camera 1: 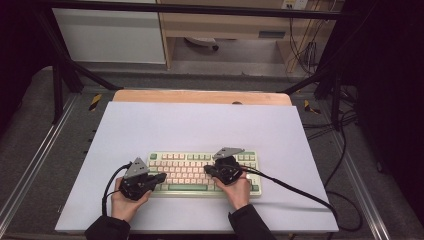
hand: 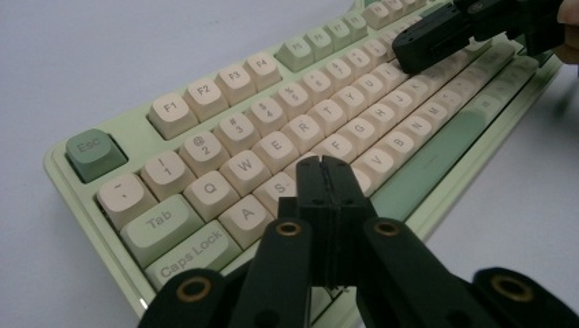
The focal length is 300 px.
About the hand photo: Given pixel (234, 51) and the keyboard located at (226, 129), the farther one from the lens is pixel (234, 51).
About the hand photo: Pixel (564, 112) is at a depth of 0.232 meters.
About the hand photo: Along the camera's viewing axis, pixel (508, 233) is 0.164 meters out.
